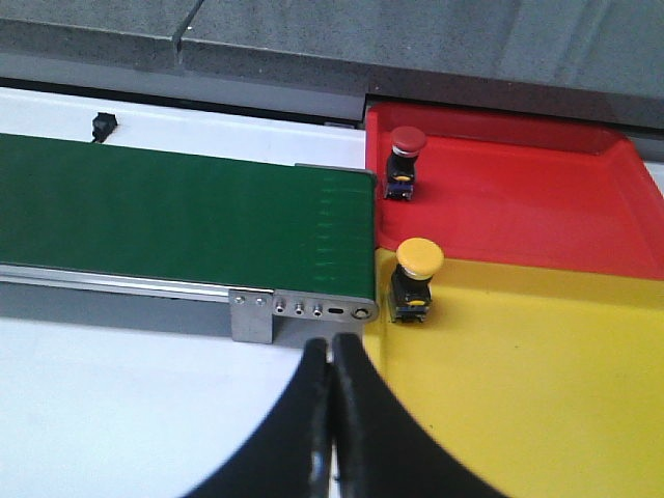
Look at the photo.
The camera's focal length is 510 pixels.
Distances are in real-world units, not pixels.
Straight-line distance, the spot at pixel column 658, row 146 to the spot at pixel column 221, row 369: 59.2 centimetres.
Along the camera's viewing axis, the spot at pixel column 97, row 104 is 64.4 centimetres out.
The distance between the lens and the spot at pixel column 47, row 460 is 35.1 centimetres.
Along the depth axis, the spot at pixel column 239, row 131 lies beyond the spot at pixel column 221, row 369 by 22.5 centimetres.
